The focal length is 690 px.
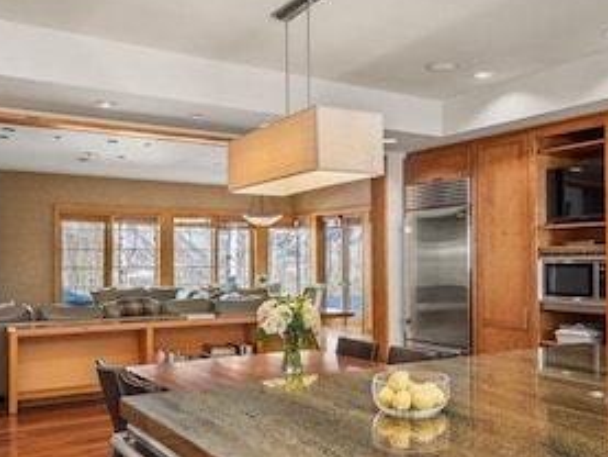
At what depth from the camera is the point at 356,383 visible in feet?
8.06

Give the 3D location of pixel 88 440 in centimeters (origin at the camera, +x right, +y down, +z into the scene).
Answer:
(-156, 158, 525)

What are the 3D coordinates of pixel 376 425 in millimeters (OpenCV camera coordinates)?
(202, 536, 1842)

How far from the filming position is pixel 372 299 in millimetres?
6461

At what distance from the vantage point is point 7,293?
10.8 m

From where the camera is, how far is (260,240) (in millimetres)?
12469

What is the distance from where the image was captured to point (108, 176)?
11.5 m

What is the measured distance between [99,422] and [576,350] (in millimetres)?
4124

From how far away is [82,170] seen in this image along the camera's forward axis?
431 inches

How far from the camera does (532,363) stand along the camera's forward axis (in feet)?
9.16

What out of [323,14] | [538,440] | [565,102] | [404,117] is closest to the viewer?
[538,440]

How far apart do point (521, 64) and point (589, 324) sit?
1.93 metres

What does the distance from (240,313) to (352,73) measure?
3.45m

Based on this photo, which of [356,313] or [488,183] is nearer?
[488,183]

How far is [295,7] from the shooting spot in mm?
3529

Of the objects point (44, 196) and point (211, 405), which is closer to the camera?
point (211, 405)

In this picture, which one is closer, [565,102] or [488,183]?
[565,102]

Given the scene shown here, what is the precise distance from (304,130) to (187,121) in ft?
6.51

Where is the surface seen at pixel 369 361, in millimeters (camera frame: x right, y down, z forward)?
(403, 792, 4040)

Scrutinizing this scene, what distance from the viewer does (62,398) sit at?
662 cm

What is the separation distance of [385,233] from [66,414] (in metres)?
3.21

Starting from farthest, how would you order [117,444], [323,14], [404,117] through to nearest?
[404,117] > [323,14] > [117,444]

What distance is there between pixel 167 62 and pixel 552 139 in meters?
2.76
